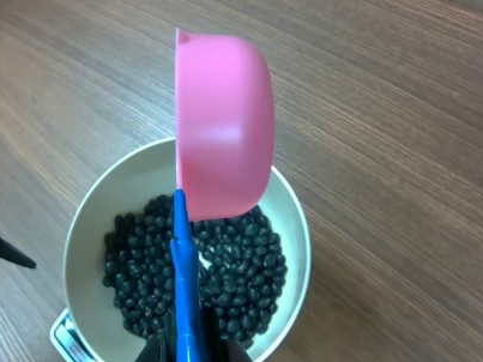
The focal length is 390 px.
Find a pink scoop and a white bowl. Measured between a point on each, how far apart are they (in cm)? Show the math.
Pink scoop: pixel (225, 106), depth ≈ 12.9 cm
White bowl: pixel (140, 178), depth ≈ 30.3 cm
Difference across the image ≈ 5.3 cm
Depth difference = 30.3 − 12.9 = 17.4 cm
Total distance = √(difference across the image² + depth difference²) = √(5.3² + 17.4²) = 18.2 cm
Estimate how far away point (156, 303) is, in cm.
29.0
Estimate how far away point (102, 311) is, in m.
0.285
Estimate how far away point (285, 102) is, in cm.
37.2
